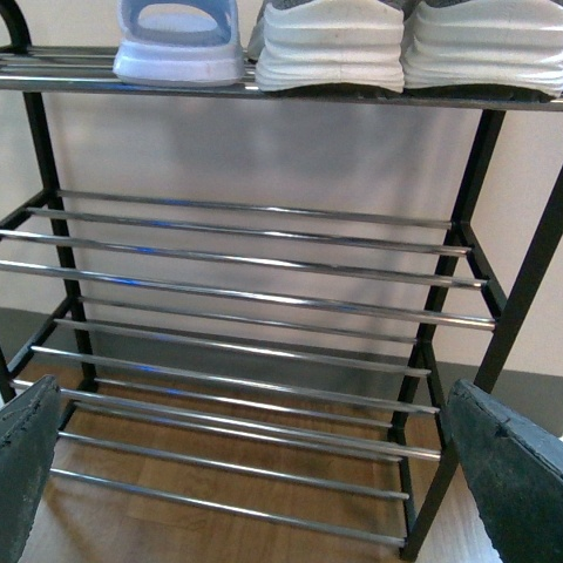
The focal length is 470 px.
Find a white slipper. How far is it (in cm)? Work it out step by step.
Pixel: (170, 47)
Opposite edges: (121, 43), (239, 43)
Size in pixels = 239 - 121 = 118 px
Real size: about 8.2 cm
Depth = focal length * real size / size in pixels = 470 * 8.2 / 118 = 32.7 cm
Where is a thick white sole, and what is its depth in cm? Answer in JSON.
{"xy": [477, 41], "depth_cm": 26.0}
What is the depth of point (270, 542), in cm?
59.2
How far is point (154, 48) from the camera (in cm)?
31.2
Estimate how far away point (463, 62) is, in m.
0.267
